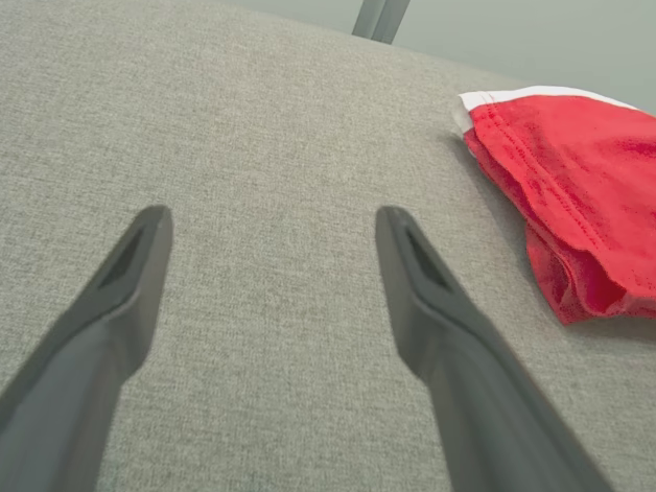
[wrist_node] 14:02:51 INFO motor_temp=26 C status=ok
**How far are the spot at [137, 47] and the garment at [635, 211] from each other, in mm? Answer in JSON.**
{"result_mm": 287}

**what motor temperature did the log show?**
26 c

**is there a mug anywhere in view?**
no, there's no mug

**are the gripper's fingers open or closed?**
the fingers are open, with a clear gap between them.

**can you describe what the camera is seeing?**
two dark grey gripper fingers reach in from the bottom over a flat surface covered in grey woven fabric. a bright piece of cloth, red with a white edge, sits at the right side and runs out of frame. behind the surface there's a plain pale backdrop with a grey post-like strip at the top.

**Between the spot at [500, 120] and the spot at [484, 483], which is nearer the lens? Answer in JSON.**
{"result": "spot at [484, 483]"}

**Tell me how far into the scene the garment at [635, 211] sits, measured from the camera. I need it in mm. Answer in JSON.**
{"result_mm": 251}

